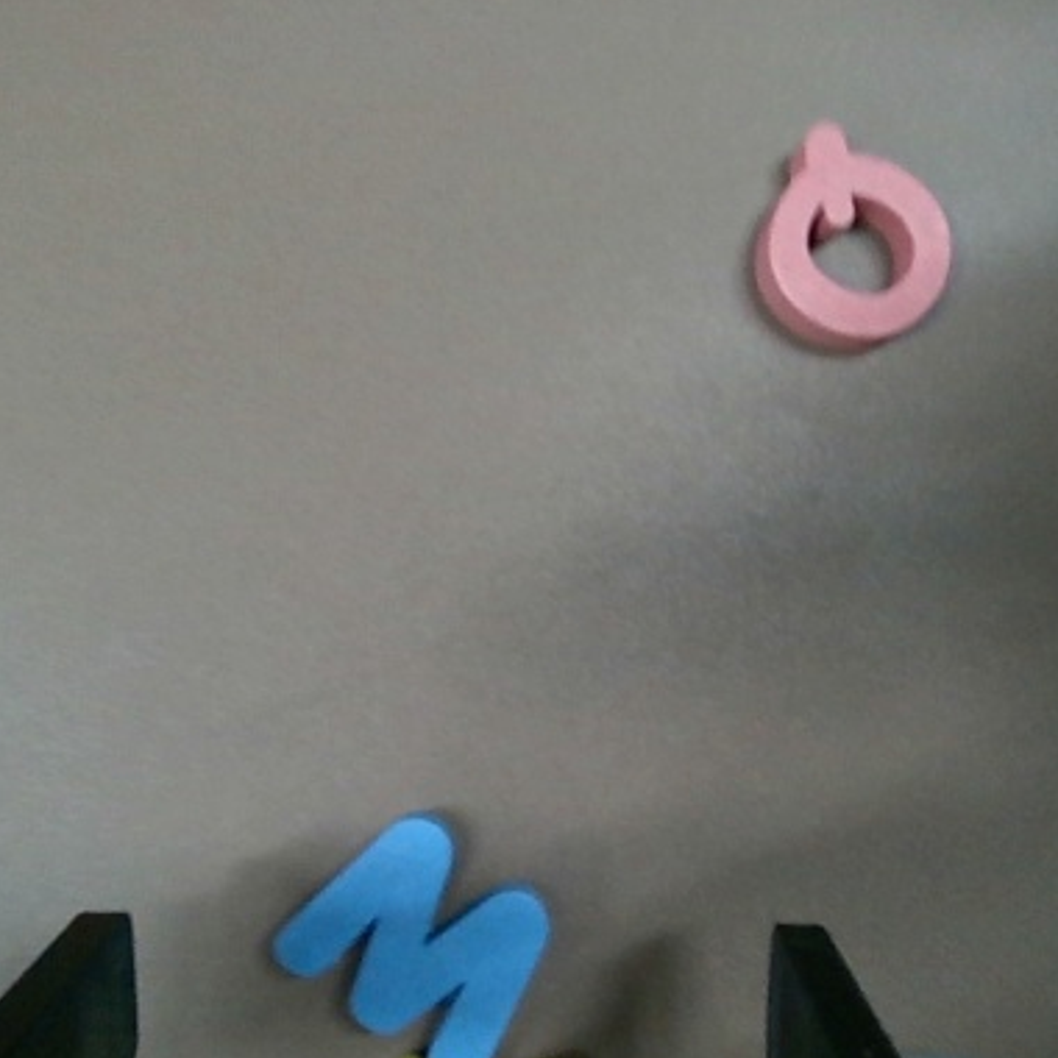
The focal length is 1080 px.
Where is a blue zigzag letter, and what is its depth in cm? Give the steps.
Pixel: (471, 967)
Opposite edges: (338, 876), (514, 1008)
Size in pixels = √((514 - 338)² + (1008 - 876)²) = 220 px
Physical size ≈ 3.4 cm
Depth = focal length · physical size / size in pixels = 1080 · 3.4 / 220 = 16.7 cm
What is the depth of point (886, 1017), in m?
0.18
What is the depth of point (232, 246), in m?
0.19
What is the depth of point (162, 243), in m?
0.19
